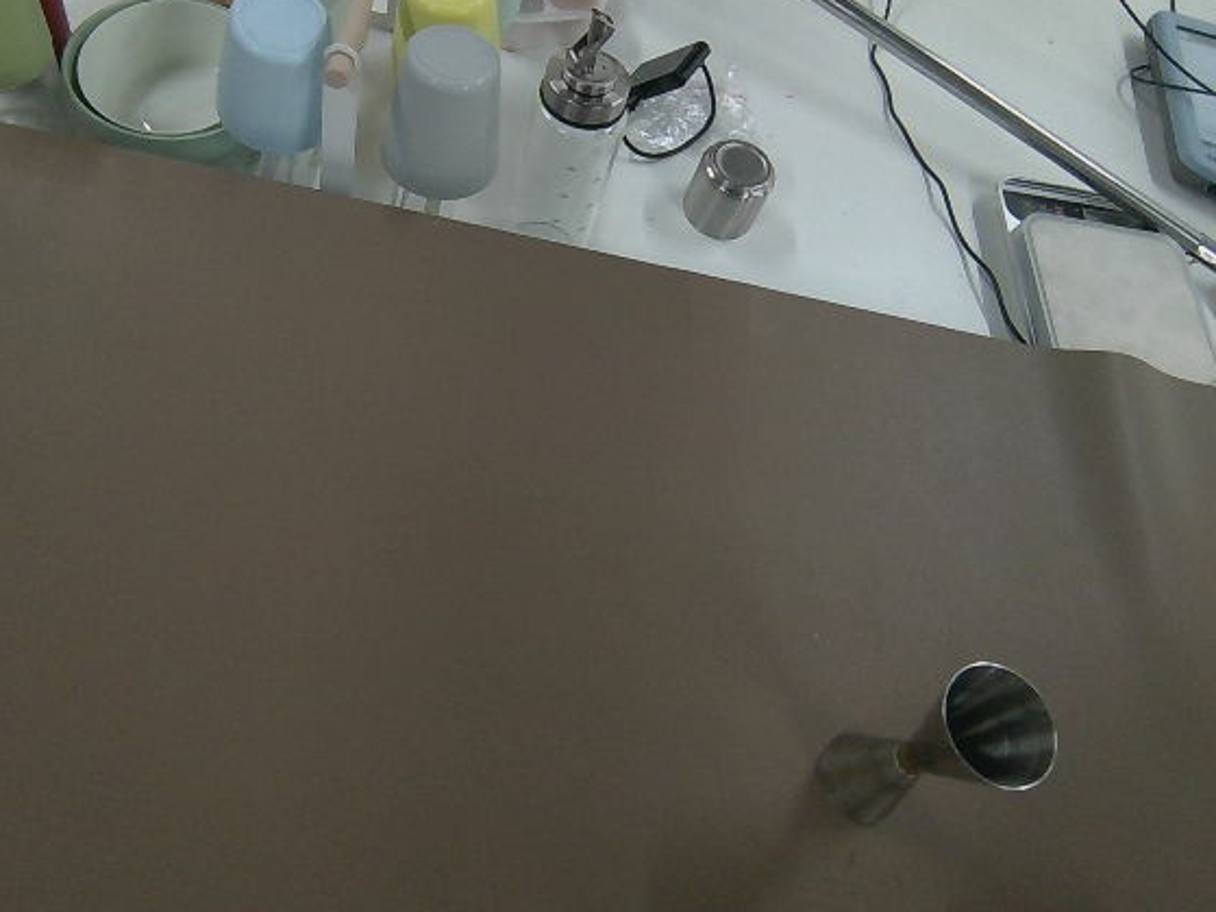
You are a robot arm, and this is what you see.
The cup at (440, 138) is roughly 62 millimeters across.
The longest measurement of the cup at (440, 138) is around 103 millimeters.
Of the cup at (440, 138) and the steel jigger, the one with the larger depth is the cup.
